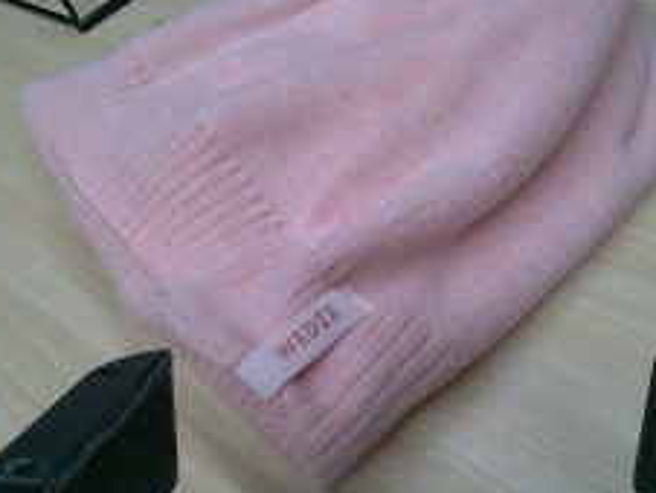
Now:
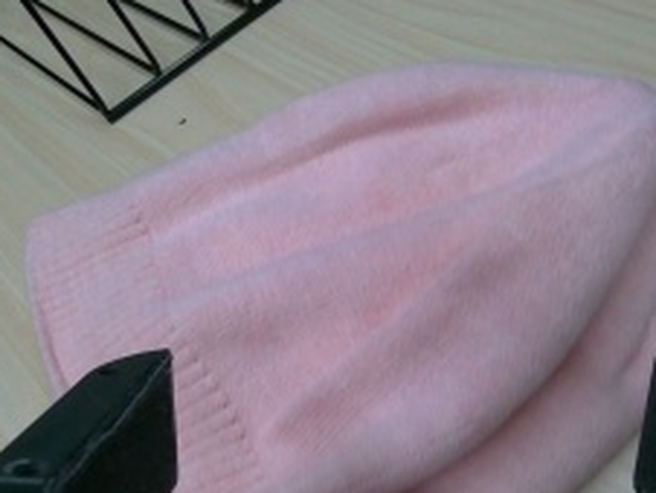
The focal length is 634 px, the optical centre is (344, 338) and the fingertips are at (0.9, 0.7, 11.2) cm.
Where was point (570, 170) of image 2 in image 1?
out of view
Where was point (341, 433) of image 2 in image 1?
[381, 198]
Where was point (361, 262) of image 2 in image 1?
[380, 56]
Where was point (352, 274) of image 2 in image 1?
[373, 65]
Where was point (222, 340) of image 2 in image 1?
[251, 137]
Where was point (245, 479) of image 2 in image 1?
[289, 256]
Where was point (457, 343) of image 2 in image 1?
[481, 107]
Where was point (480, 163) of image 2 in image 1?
out of view
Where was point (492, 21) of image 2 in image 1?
out of view
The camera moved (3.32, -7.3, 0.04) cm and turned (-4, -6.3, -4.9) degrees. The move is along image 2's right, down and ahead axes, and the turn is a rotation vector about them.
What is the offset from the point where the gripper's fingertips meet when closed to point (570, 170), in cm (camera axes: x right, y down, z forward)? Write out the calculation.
Match in image 1: out of view, so can't triangulate
Estimated depth: about 17.3 cm
Right of the camera = (x - centre x) * depth / focal length = (570 - 344) * 17.3 / 634 = 6.2 cm
Down from the camera = (y - centre y) * depth / focal length = (170 - 338) * 17.3 / 634 = -4.6 cm
From the fingertips = (right, down, depth) - fingertips = (6.2, -4.6, 17.3) - (0.9, 0.7, 11.2) = (5.3, -5.3, 6.1) cm
Would the fingertips close on that exact spot? no
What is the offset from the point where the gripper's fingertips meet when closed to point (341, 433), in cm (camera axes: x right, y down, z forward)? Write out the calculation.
Match in image 1: (381, 198)
Lens distortion: small
With the camera's turn undone = (381, 198) rotated by (4, 6.3, 4.9) degrees = (467, 155)
Shift in y = 155 - 433 = -278 px
Pixels from centre = 155 - 338 = -183 px
Depth = (focal length * move down - pixels from centre * move ahead) / shift = (634 * (-7.3) - (-183) * 0.04) / (-278) = (-4628.2 - (-7.32)) / (-278) = -4620.88 / (-278) = 16.6 cm
Right of the camera = (x - centre x) * depth / focal length = (341 - 344) * 16.6 / 634 = -0.1 cm
Down from the camera = (y - centre y) * depth / focal length = (433 - 338) * 16.6 / 634 = 2.5 cm
From the fingertips = (right, down, depth) - fingertips = (-0.1, 2.5, 16.6) - (0.9, 0.7, 11.2) = (-1.0, 1.8, 5.4) cm
Would the fingertips close on that exact spot? no
